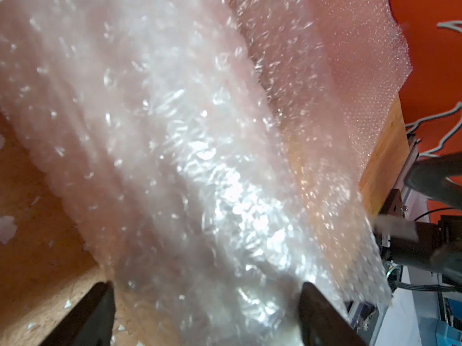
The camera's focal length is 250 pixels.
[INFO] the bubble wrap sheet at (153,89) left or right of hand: Left
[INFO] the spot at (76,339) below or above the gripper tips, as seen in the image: Below
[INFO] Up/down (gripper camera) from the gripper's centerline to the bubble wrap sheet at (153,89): Up
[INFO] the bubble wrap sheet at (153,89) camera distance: 2.7 inches
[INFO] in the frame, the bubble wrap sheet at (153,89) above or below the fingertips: Above
